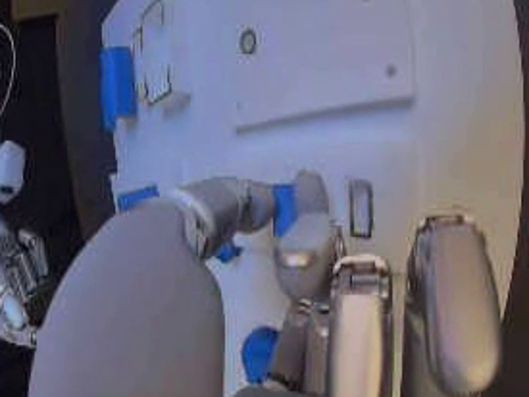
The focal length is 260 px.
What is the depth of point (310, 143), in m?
0.139
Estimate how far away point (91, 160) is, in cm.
39.4
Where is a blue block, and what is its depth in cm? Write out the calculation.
Pixel: (118, 87)
Edge pixels: (116, 47), (119, 116)
Size in pixels = sqrt((119 - 116)**2 + (116 - 47)**2) = 69 px
Real size ~ 6.0 cm
Depth = focal length * real size / size in pixels = 260 * 6.0 / 69 = 22.6 cm
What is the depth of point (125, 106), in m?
0.237
